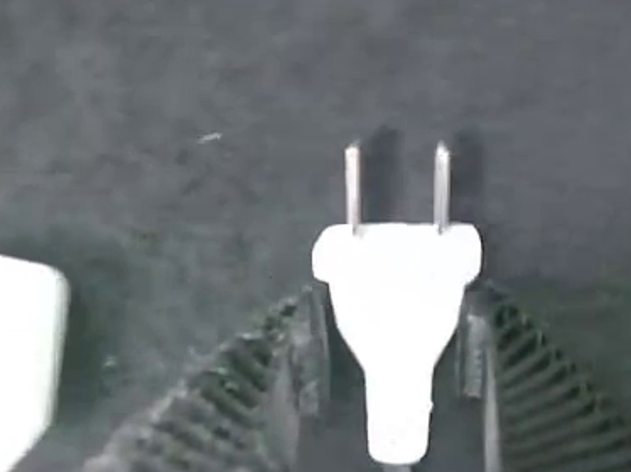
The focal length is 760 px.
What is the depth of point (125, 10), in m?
0.110
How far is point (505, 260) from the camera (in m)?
0.122
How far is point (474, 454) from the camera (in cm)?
13.1
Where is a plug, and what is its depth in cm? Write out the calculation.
Location: (393, 277)
Opposite edges: (314, 274), (458, 317)
Size in pixels = √((458 - 314)² + (317 - 274)²) = 150 px
True size ≈ 2.3 cm
Depth = focal length · true size / size in pixels = 760 · 2.3 / 150 = 11.7 cm
